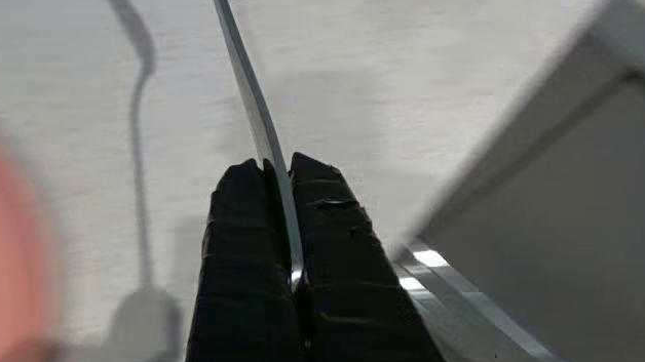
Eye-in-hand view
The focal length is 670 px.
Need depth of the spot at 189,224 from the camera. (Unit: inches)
11.2 inches
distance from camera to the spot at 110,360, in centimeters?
25.8 centimeters
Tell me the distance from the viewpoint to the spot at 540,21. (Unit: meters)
0.358 meters
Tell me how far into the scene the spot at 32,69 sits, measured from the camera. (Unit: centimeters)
29.5 centimeters
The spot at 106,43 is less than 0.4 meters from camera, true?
yes
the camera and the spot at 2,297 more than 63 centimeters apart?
no
